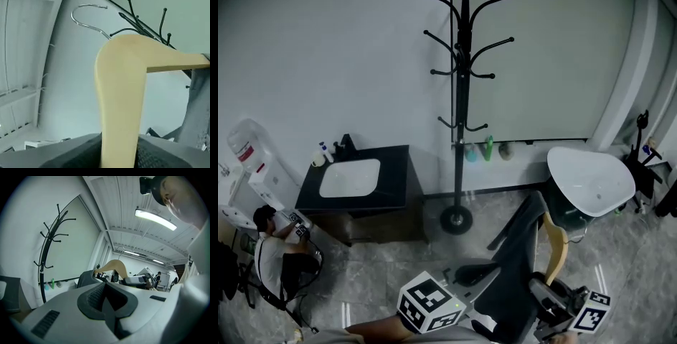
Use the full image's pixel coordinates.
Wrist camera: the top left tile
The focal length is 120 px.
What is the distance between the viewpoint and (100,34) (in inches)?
48.65

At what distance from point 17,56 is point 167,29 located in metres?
2.04

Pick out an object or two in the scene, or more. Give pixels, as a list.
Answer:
- wooden hanger (118,109)

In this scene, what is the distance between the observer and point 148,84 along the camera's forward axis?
1.07m

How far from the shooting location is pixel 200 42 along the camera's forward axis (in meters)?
0.84

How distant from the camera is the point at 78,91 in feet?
5.85

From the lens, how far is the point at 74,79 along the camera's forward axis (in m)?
1.74

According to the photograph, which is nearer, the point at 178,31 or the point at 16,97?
the point at 178,31

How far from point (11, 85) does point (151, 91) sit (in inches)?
89.59

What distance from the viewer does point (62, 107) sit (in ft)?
7.32

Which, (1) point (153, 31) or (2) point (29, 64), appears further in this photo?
(2) point (29, 64)

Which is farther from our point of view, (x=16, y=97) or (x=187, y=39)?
(x=16, y=97)

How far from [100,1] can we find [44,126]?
11.335 ft

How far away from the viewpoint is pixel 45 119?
2.99m

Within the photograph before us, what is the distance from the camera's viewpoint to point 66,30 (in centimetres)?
150.3

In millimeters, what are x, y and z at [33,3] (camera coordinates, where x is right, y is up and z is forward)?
(-915, 966, 1213)

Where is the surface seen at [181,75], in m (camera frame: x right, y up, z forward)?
(0.625, 0.063, 0.877)

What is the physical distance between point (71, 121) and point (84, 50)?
140.6cm
